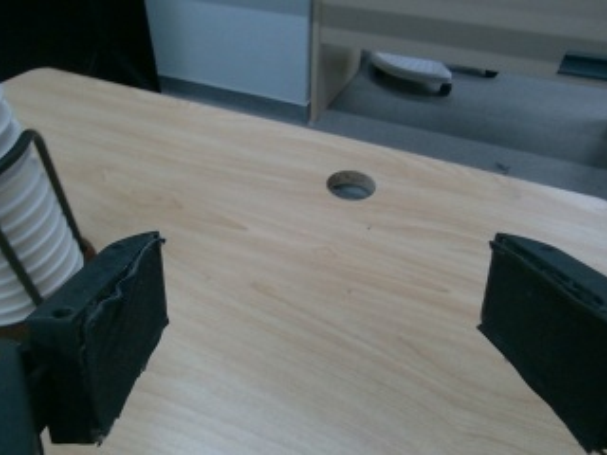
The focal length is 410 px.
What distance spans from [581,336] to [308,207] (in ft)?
1.058

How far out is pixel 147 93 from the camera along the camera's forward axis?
56.9 centimetres

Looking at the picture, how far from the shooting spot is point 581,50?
4.172 ft

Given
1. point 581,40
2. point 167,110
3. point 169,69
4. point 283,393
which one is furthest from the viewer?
point 169,69

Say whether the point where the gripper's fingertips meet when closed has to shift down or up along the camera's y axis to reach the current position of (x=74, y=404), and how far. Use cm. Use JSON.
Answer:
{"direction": "down", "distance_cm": 2.1}

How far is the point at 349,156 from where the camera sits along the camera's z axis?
0.452 m

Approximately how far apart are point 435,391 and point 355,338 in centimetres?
5.9

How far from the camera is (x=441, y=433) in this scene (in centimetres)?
24.2

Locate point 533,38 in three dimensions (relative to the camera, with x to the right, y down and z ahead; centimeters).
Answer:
(71.6, -58.8, 130.1)

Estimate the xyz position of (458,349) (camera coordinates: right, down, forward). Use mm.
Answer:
(104, 82, 281)

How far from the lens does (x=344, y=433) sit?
0.241 m

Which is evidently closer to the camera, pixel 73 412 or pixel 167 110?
pixel 73 412

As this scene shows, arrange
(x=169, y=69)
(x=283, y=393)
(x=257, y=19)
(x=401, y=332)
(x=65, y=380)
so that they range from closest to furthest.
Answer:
(x=65, y=380)
(x=283, y=393)
(x=401, y=332)
(x=257, y=19)
(x=169, y=69)

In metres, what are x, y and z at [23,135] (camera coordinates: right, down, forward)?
(-0.165, -0.054, 0.236)

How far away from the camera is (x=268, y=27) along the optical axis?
1607mm

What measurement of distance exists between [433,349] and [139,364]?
241mm

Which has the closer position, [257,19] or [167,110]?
[167,110]

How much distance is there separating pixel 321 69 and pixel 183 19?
636 millimetres

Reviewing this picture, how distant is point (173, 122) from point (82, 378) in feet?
1.612

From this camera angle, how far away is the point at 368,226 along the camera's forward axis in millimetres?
368

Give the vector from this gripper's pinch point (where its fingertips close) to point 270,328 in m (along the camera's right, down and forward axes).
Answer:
(-0.028, 0.065, 0.177)

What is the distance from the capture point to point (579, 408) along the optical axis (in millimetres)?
72

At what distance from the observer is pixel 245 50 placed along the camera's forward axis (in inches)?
67.39

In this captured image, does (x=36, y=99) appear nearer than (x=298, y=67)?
Yes

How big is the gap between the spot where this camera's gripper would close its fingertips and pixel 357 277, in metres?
0.218

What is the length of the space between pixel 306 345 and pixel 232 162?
23.6 cm

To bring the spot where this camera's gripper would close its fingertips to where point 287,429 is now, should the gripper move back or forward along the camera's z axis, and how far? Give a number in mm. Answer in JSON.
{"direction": "forward", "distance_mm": 129}
